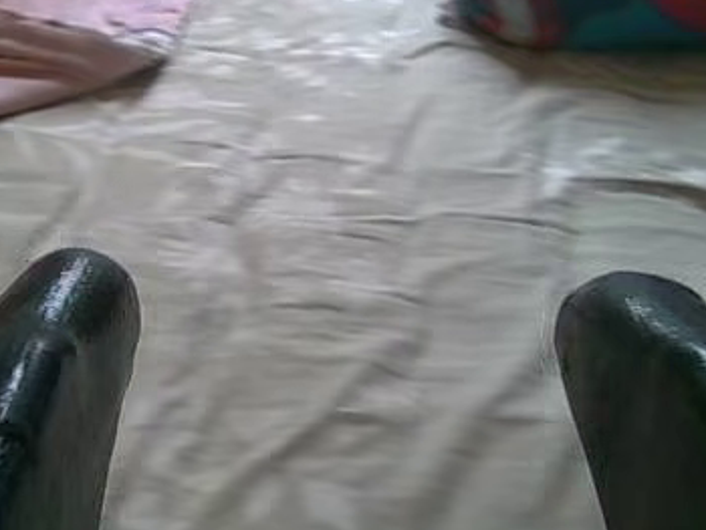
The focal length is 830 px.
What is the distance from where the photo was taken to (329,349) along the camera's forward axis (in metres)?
0.58

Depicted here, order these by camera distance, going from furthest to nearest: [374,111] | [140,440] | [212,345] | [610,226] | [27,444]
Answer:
[374,111] > [610,226] > [212,345] > [140,440] > [27,444]

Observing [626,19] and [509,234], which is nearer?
[509,234]

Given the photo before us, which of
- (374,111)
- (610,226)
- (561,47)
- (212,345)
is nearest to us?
(212,345)

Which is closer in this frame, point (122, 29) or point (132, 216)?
point (132, 216)

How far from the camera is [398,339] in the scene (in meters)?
0.59

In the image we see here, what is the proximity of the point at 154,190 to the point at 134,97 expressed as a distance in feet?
0.54

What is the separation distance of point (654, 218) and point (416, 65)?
0.33 meters

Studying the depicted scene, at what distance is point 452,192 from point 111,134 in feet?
1.07

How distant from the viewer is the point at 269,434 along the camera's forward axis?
509 mm

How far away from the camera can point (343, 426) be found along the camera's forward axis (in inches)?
20.58

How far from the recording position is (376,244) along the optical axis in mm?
677

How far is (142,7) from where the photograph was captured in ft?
3.07

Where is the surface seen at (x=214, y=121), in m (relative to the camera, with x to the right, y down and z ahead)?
(-0.139, -0.143, 0.798)

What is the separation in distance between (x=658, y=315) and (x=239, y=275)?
0.55 m

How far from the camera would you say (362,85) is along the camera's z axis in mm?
887

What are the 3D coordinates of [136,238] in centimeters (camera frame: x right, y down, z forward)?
(-17.7, -2.1, 64.4)

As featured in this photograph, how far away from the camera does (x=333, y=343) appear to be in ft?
1.90

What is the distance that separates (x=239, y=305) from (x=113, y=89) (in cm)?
34.5

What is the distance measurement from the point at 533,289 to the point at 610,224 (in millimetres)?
131

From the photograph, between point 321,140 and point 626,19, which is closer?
point 321,140

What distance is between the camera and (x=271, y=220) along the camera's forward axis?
2.255 ft

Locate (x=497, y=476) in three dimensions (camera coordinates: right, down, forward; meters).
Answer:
(0.087, 0.130, 0.506)
